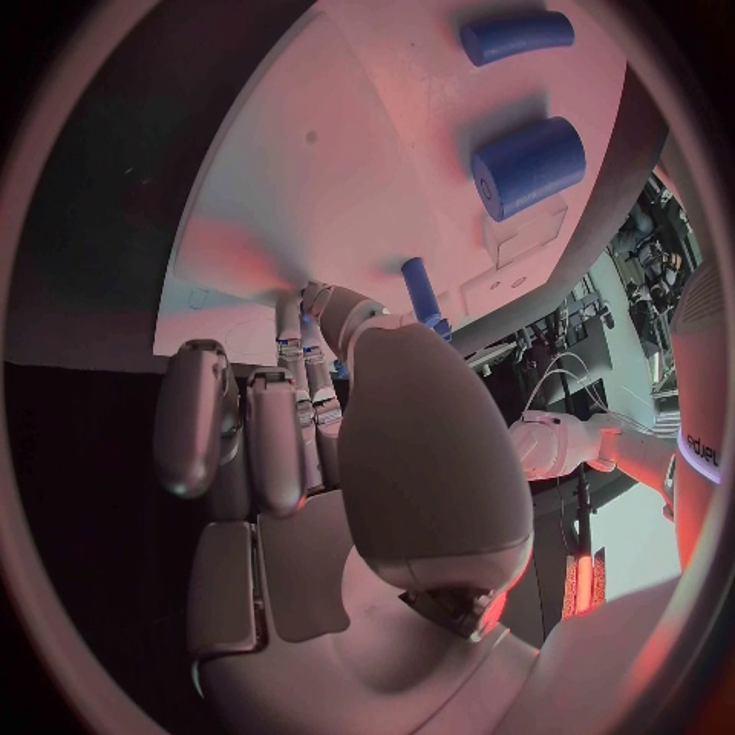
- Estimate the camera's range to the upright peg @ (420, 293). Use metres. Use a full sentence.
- The upright peg @ (420, 293) sits 0.126 metres from the camera.
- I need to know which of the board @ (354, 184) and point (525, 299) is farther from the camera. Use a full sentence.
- Checking the board @ (354, 184) against point (525, 299), the farther from the camera turns out to be point (525, 299).
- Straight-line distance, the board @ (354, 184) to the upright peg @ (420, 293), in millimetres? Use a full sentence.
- The 3D distance between the board @ (354, 184) and the upright peg @ (420, 293) comes to 67 millimetres.
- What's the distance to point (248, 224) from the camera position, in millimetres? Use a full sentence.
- Point (248, 224) appears at a camera distance of 81 millimetres.
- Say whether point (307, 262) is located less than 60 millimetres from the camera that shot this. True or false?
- False
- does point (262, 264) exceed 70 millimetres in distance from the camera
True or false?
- True
